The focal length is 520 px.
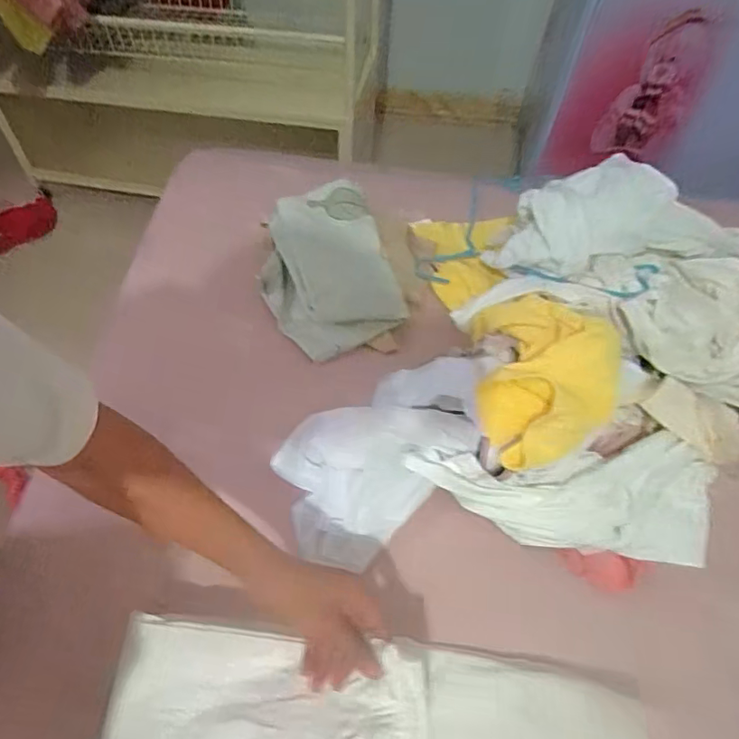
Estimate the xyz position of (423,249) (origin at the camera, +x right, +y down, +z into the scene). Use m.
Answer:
(0.076, -0.184, 0.824)

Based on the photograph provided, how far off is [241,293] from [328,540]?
0.427 m

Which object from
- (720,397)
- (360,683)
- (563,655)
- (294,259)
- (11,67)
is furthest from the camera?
(11,67)

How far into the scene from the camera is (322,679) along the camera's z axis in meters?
0.453

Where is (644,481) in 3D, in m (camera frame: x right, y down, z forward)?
(0.306, 0.128, 0.629)

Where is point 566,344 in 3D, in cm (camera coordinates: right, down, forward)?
(20.4, -2.5, 58.1)

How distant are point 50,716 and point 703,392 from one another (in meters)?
0.843

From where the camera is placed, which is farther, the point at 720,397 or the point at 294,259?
the point at 294,259

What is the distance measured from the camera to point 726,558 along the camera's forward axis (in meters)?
0.649

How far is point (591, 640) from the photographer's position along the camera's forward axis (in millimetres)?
617

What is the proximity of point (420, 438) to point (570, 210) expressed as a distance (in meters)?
0.341

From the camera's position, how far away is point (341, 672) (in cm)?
45.3

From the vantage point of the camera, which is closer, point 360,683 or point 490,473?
point 360,683

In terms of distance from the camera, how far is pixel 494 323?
2.236ft

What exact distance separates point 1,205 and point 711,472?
2.187 m

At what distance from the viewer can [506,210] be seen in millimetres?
967

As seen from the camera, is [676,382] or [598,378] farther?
[676,382]

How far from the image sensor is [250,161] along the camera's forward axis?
99.4 centimetres

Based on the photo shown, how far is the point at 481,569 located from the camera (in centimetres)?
64.5

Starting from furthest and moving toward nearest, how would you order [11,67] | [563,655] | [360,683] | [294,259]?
[11,67]
[294,259]
[563,655]
[360,683]

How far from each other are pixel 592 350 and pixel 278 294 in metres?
0.445

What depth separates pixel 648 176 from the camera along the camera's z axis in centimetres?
67.1

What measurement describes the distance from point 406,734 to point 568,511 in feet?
0.986
